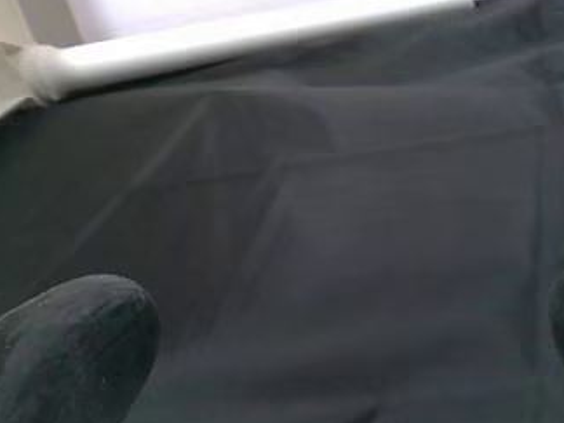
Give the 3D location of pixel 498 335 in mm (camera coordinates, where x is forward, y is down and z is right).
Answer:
(179, 32, 56)

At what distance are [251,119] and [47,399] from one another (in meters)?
0.316

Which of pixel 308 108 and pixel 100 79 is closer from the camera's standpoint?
pixel 308 108

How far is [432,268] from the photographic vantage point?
214mm

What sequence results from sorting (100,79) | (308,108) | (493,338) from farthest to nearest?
(100,79), (308,108), (493,338)

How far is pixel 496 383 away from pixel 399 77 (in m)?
0.269

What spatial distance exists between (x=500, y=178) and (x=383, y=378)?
0.373ft

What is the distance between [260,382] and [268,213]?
0.105m

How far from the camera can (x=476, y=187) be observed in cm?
25.5

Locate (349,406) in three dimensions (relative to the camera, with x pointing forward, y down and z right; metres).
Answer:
(0.169, 0.047, 0.016)

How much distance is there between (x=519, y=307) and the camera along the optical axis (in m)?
0.187

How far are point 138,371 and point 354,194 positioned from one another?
0.626 ft

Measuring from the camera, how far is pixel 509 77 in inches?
13.63

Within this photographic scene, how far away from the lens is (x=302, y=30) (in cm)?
51.1

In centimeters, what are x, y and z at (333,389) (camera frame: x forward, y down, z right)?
(17.6, 4.5, 1.3)

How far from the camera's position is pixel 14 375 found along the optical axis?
0.069 meters

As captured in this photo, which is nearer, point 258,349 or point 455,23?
point 258,349

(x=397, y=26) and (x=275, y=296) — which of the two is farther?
(x=397, y=26)

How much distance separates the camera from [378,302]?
0.205m

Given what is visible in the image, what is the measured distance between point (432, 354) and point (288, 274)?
67 millimetres

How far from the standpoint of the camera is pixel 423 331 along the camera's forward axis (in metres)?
0.188

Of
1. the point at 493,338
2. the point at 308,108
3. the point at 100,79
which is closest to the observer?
the point at 493,338

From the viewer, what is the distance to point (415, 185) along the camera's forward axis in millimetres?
269
